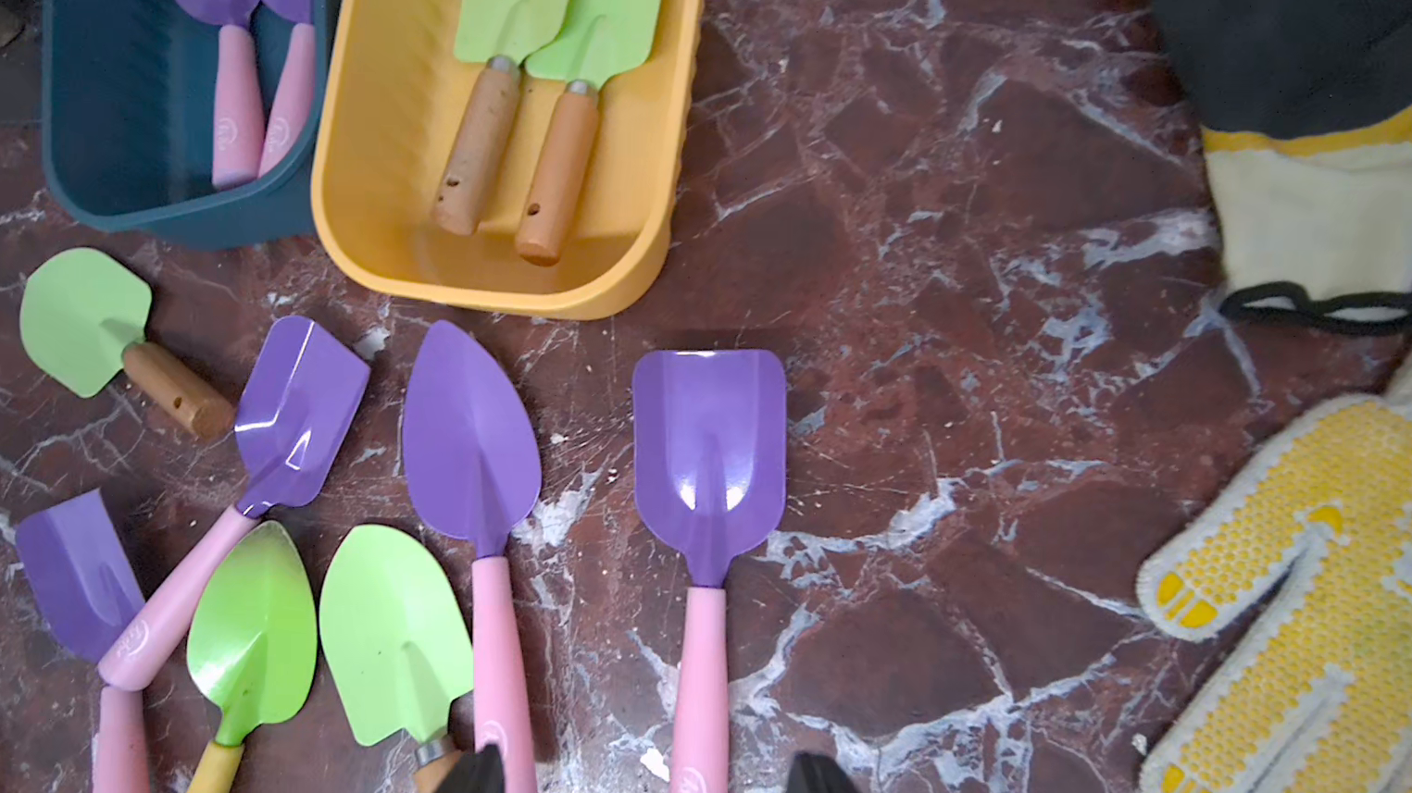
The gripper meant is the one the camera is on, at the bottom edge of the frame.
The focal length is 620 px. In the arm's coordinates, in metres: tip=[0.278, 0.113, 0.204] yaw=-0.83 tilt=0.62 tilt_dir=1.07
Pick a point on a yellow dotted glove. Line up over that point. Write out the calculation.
Yellow dotted glove: pixel (1368, 726)
Where the gripper would land: (741, 597)
Error right in the picture ≈ 0.229 m
Error up in the picture ≈ -0.035 m
Picture right, in the arm's axes = (cos(yaw), sin(yaw)) = (cos(-0.83), sin(-0.83)) = (0.675, -0.738)
Picture up, in the arm's axes = (-sin(yaw), cos(yaw)) = (0.738, 0.675)
Move = error right × picture right + error up × picture up = 0.229 × (0.675, -0.738) + (-0.035) × (0.738, 0.675) = (0.129, -0.193) m
New position = tip + move = (0.278, 0.113) + (0.129, -0.193) = (0.407, -0.080) m
Length of the move = √(0.129² + (-0.193)²) = 0.232 m
Already lined up (within 0.02 m)? 0.232 ≥ 0.02, so no
